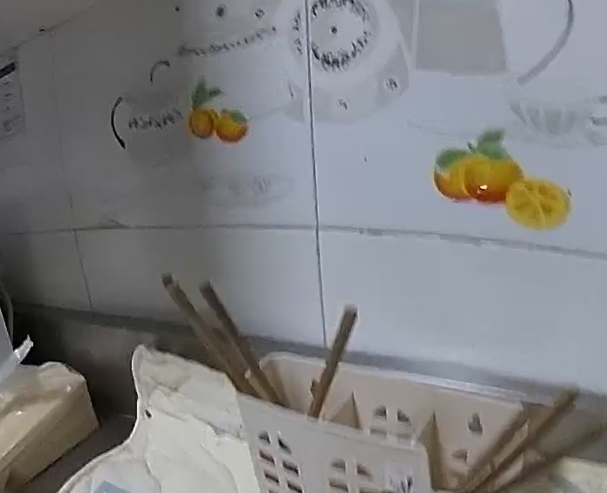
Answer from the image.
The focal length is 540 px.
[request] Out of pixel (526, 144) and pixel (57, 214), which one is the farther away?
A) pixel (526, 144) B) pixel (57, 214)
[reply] B)
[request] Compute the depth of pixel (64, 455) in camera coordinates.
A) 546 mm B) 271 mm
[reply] A)
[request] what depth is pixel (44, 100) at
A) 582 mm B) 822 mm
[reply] A)
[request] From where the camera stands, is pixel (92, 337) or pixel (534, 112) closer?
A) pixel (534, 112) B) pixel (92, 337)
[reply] A)
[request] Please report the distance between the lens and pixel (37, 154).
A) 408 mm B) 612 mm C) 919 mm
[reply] B)
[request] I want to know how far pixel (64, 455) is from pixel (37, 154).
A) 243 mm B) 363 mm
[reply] B)
